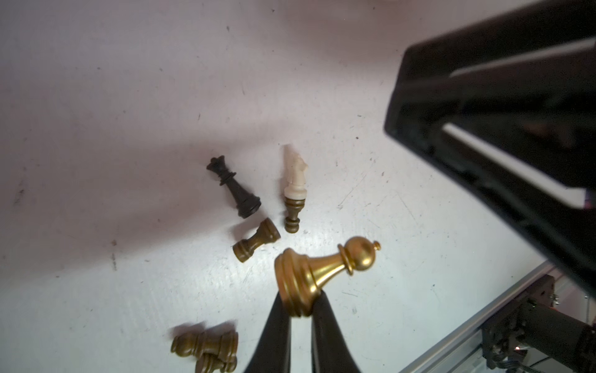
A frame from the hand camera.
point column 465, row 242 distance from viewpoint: 269mm
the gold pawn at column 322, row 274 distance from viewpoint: 89mm
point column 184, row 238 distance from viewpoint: 139mm
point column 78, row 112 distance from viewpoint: 113mm
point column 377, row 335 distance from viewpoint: 221mm
